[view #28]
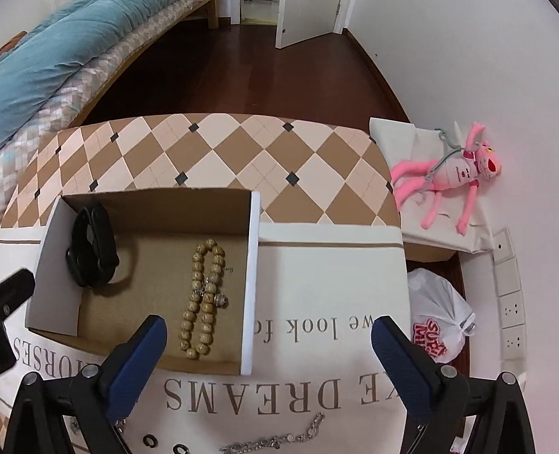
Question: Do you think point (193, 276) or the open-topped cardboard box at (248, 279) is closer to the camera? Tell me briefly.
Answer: Looks like the open-topped cardboard box at (248, 279).

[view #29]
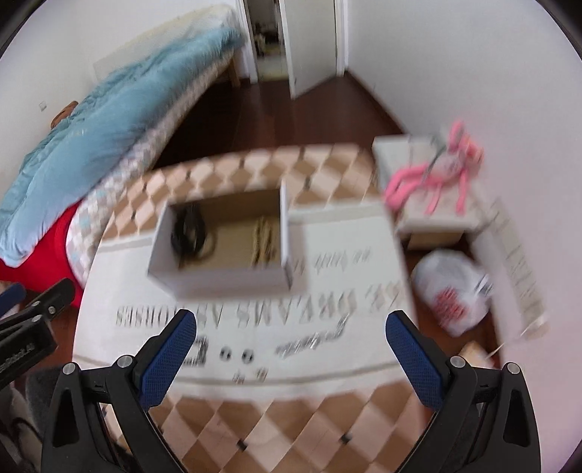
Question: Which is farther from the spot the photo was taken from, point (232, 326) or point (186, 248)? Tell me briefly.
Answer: Point (186, 248) is further away.

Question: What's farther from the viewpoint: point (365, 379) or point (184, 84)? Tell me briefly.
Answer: That's point (184, 84).

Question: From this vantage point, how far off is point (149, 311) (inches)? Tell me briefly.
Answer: It's 11.4 inches away.

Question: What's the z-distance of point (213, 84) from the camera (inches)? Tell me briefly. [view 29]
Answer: The depth is 72.7 inches.

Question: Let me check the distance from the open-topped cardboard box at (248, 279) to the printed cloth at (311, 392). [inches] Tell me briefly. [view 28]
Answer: Best guess: 4.7 inches.

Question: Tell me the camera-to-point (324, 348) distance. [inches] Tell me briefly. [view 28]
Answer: Around 7.5 inches.

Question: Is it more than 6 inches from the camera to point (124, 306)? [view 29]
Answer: yes

